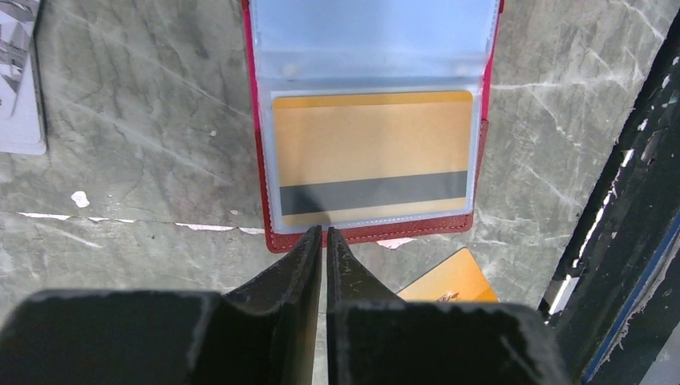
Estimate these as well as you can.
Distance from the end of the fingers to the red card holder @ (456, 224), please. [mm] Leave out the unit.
70
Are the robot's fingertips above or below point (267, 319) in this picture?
above
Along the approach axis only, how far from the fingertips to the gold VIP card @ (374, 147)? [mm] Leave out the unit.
30
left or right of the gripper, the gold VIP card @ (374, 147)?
right
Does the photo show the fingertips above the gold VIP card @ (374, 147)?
no
